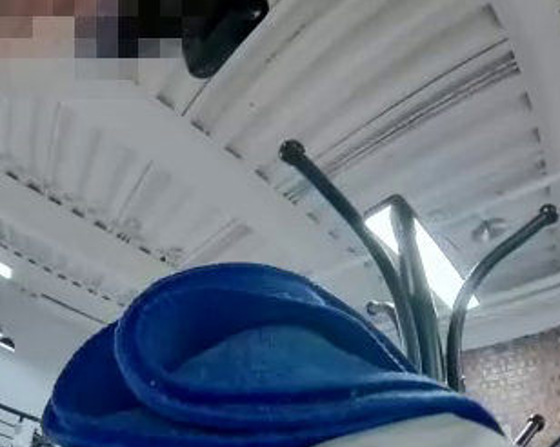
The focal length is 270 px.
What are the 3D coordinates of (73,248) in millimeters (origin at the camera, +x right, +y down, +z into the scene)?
(-1795, 142, 2069)

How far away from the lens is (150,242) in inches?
94.59

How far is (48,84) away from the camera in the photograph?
3.504 ft

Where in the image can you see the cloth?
(240, 389)

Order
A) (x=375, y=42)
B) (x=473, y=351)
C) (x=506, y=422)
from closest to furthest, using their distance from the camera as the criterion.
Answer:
1. (x=375, y=42)
2. (x=506, y=422)
3. (x=473, y=351)

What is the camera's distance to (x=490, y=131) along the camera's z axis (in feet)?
4.215

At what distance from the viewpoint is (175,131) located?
4.724 feet

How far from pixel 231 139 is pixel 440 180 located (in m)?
1.254

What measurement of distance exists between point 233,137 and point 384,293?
5.746ft

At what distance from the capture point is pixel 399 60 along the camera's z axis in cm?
116.0

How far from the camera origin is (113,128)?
4.104 feet

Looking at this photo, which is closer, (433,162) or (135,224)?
(433,162)

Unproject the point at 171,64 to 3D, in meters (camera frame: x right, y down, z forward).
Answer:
(-0.524, -0.811, 1.283)

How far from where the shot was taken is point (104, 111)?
1.221 m

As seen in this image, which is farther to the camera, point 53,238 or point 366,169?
point 53,238

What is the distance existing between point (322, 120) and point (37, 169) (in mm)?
2189

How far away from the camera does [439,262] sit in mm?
1250

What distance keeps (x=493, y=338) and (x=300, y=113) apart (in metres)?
2.262
